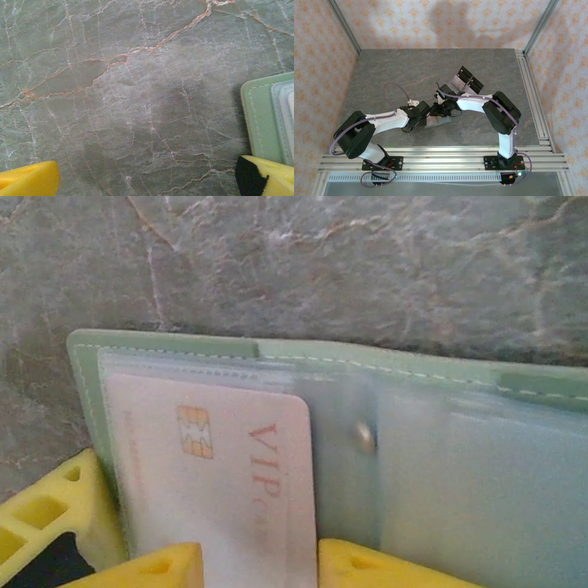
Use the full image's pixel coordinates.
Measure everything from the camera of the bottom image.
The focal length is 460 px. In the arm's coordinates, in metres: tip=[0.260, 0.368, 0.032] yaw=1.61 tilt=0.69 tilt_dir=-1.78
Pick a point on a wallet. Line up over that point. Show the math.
Wallet: at (168, 343)
Spot straight below the gripper: (281, 540)
Gap right in the picture ≈ -0.033 m
Gap up in the picture ≈ 0.039 m
Picture right, in the arm's axes = (cos(yaw), sin(yaw)) = (cos(1.61), sin(1.61)) = (-0.039, 0.999)
Picture up, in the arm's axes = (-sin(yaw), cos(yaw)) = (-0.999, -0.039)
Move = gap right × picture right + gap up × picture up = -0.033 × (-0.039, 0.999) + 0.039 × (-0.999, -0.039) = (-0.038, -0.034) m
Target = tip + move = (0.260, 0.368) + (-0.038, -0.034) = (0.222, 0.334) m
Distance to move = √((-0.038)² + (-0.034)²) = 0.051 m
Lined up to begin with (within 0.02 m)? 0.051 ≥ 0.02, so no
